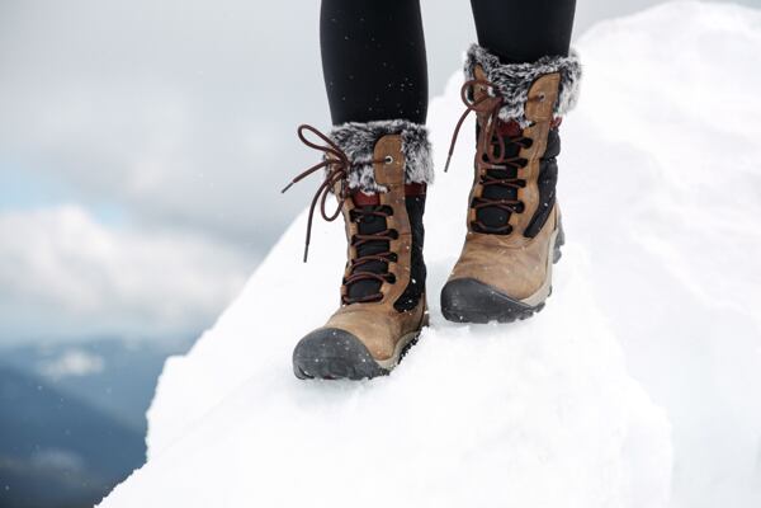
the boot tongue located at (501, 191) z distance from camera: 124 cm
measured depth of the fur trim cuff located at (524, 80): 119 cm
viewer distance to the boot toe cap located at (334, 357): 110 cm
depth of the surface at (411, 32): 119 cm
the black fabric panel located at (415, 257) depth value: 123 cm
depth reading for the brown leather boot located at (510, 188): 124 cm
